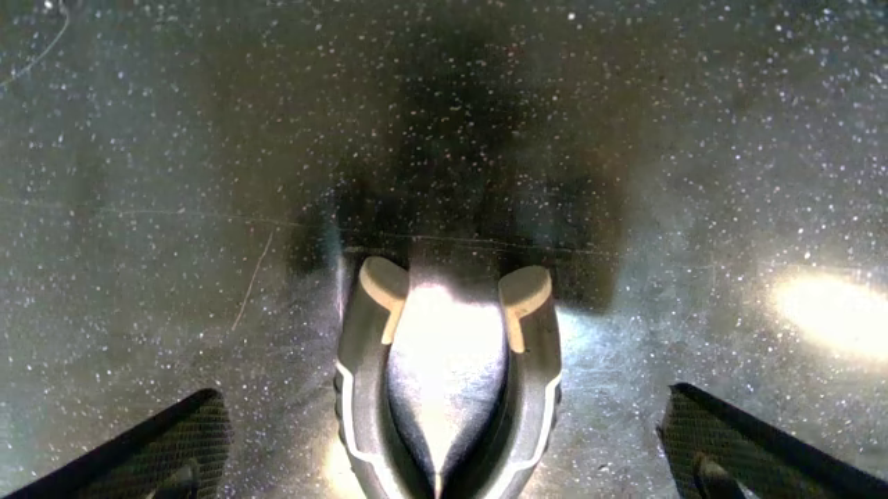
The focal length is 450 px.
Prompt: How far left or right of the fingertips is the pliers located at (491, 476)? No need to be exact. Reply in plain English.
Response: About 15 mm to the right.

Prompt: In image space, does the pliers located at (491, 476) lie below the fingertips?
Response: Yes.

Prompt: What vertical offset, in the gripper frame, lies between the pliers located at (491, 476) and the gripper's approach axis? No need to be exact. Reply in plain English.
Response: Jog 33 mm down.

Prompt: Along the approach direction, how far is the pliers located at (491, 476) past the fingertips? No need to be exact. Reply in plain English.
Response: Looks like 11 mm.

